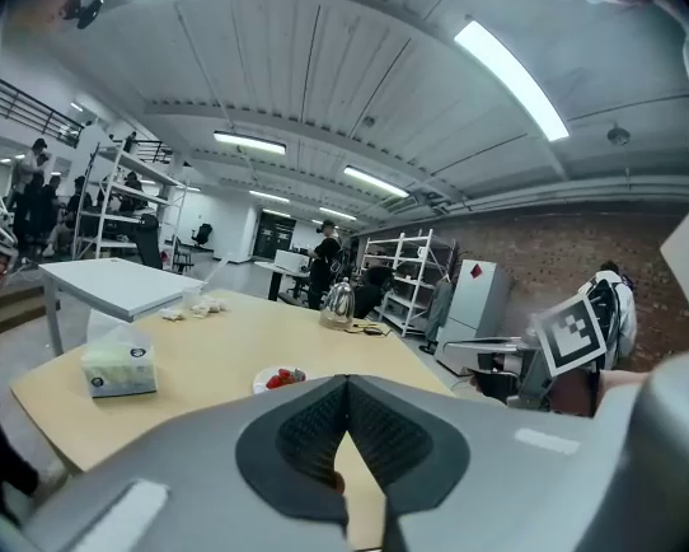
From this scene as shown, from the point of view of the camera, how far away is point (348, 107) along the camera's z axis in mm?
1852

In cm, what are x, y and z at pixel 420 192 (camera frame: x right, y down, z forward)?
(150.9, -168.0, 354.2)

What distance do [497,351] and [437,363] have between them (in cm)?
272.6

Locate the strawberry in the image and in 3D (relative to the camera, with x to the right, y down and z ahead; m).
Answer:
[287,374], at (-0.126, 0.219, 0.386)

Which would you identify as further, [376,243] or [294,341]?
[376,243]

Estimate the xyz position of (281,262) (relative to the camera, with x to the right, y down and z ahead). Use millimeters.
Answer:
(-919, -200, 2718)

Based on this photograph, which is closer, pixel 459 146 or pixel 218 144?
pixel 459 146

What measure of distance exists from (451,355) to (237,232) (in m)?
5.870

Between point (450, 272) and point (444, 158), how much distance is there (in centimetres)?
184.9

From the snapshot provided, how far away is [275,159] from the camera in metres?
3.535

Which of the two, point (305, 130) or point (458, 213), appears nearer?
point (305, 130)

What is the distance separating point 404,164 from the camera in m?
2.741

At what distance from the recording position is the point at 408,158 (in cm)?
263.1

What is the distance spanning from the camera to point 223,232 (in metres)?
4.875

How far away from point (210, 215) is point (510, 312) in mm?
6985

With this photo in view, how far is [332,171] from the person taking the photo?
3.666 metres

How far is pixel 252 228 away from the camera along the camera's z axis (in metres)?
5.088

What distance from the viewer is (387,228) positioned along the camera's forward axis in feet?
16.120
